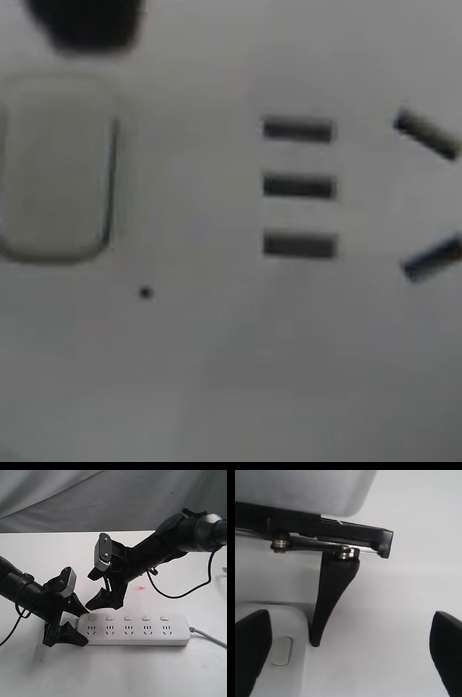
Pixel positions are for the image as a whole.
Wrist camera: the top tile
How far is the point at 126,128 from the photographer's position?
0.11 meters

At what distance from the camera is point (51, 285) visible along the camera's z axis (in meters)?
0.10

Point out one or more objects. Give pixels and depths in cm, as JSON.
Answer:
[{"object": "power strip", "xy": [244, 346], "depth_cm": 10.3}]

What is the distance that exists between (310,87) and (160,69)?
0.60 inches

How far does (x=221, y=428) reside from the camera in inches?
3.97

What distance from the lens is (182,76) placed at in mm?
110

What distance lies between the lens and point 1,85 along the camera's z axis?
0.11 meters

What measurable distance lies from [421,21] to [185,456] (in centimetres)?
5.0

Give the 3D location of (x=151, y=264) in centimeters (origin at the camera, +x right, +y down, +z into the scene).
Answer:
(-0.7, 0.3, 10.4)

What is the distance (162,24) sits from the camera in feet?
0.37

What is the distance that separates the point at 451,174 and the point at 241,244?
0.02 metres

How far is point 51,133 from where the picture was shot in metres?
0.11

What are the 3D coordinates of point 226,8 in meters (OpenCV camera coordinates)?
(0.000, -0.023, 0.113)

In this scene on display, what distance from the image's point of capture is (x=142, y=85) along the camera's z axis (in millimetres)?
109
